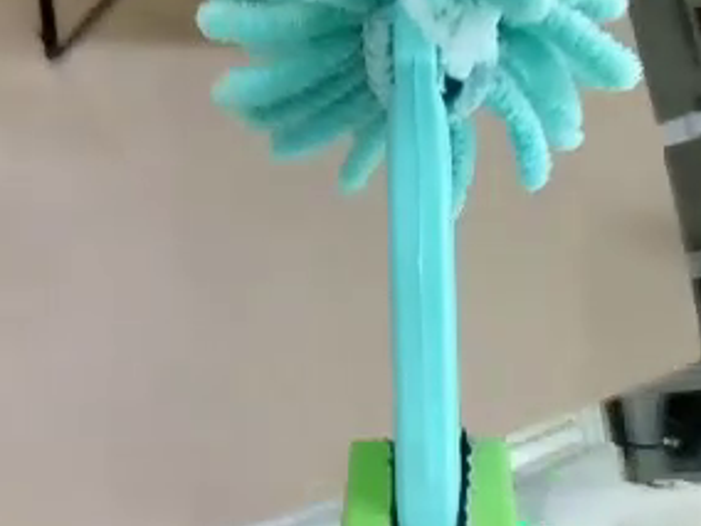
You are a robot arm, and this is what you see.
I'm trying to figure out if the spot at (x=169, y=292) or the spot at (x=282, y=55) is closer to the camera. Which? spot at (x=282, y=55)
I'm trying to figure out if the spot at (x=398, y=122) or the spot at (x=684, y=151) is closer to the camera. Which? spot at (x=398, y=122)
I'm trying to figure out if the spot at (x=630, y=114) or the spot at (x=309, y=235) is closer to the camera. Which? spot at (x=309, y=235)
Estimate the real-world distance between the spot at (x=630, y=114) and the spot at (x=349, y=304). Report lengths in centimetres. 53.7
